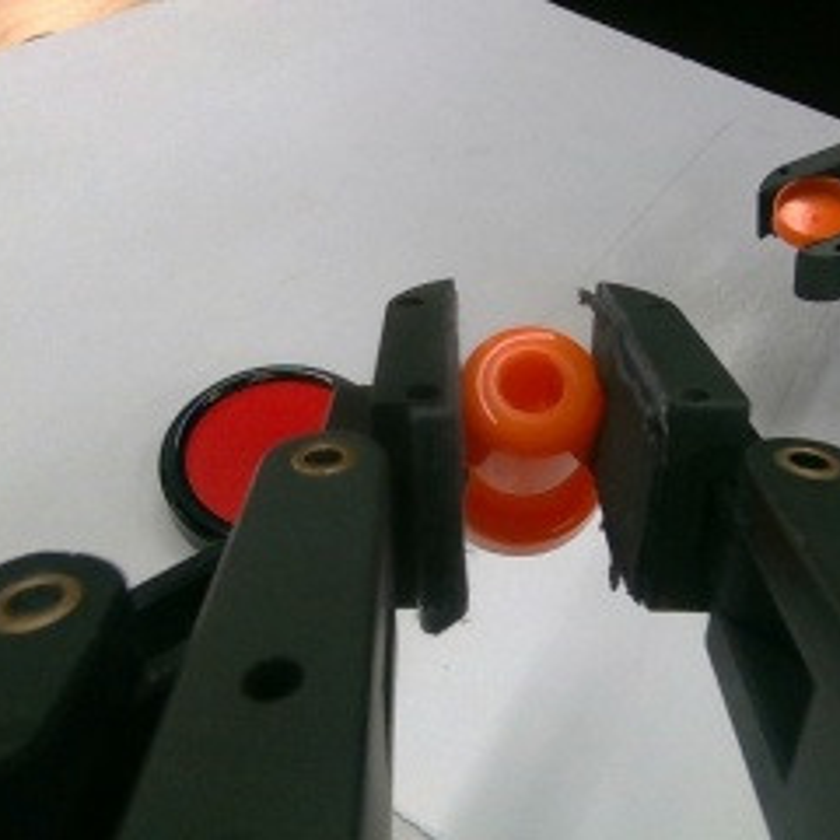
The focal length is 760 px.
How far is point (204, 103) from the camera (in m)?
0.354
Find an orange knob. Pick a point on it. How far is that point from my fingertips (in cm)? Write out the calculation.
Where the fingertips would meet: at (506, 387), depth ≈ 10.8 cm
Orange knob: at (530, 390), depth ≈ 10.4 cm
Forward = object depth - fingertip depth = 10.4 - 10.8 = -0.4 cm
Right of the fingertips ≈ 0.3 cm
Down from the fingertips ≈ 0.1 cm
Straight-line distance = sqrt(forward^2 + right^2 + down^2) = sqrt((-0.4)^2 + 0.3^2 + 0.1^2) = 0.5 cm
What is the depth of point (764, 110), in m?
0.445
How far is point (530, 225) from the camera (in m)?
0.334
